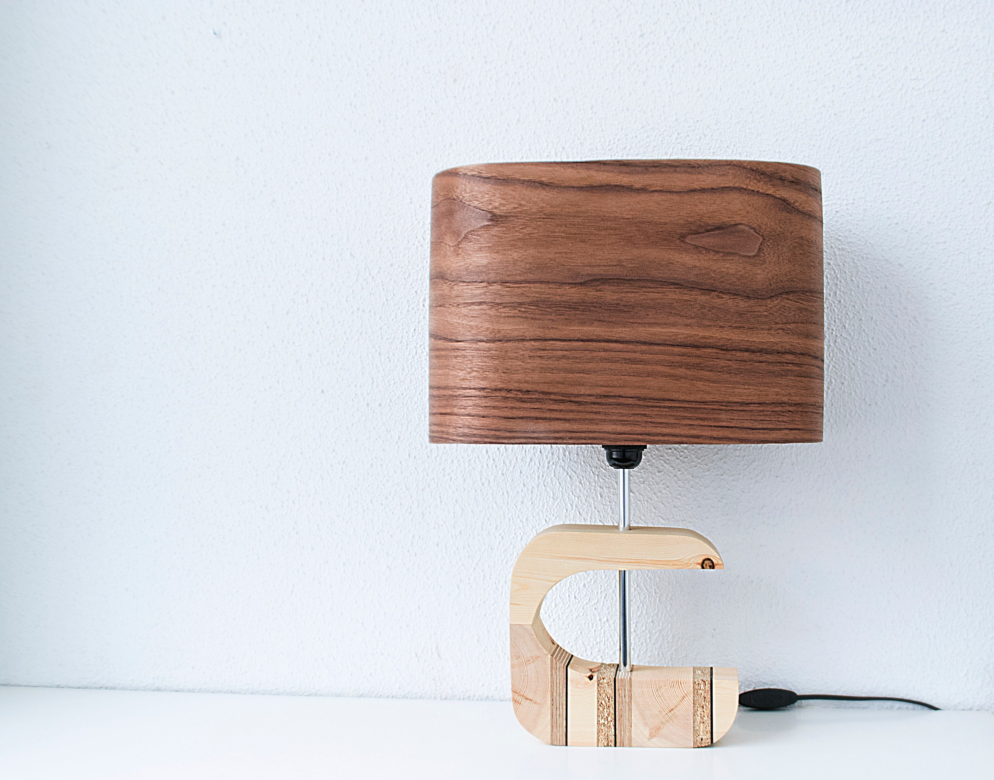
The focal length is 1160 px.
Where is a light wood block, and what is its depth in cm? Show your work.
Location: (606, 687)
Endpoints: (547, 529), (660, 746)
Size in pixels = sqrt((660 - 547)^2 + (746 - 529)^2) = 245 px
Physical size ≈ 19.6 cm
Depth = focal length * physical size / size in pixels = 1160 * 19.6 / 245 = 92.8 cm
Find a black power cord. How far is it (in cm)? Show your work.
Location: (792, 697)
Endpoints: (739, 697), (937, 707)
Size in pixels = sqrt((937 - 739)^2 + (707 - 697)^2) = 198 px
Physical size ≈ 17.1 cm
Depth = focal length * physical size / size in pixels = 1160 * 17.1 / 198 = 100.2 cm
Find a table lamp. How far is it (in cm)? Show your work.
Location: (624, 379)
Endpoints: (600, 745), (636, 160)
Size in pixels = sqrt((636 - 600)^2 + (745 - 160)^2) = 586 px
Physical size ≈ 43.1 cm
Depth = focal length * physical size / size in pixels = 1160 * 43.1 / 586 = 85.3 cm
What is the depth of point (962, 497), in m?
1.02
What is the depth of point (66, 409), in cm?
109.9
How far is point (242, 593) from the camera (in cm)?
107.6
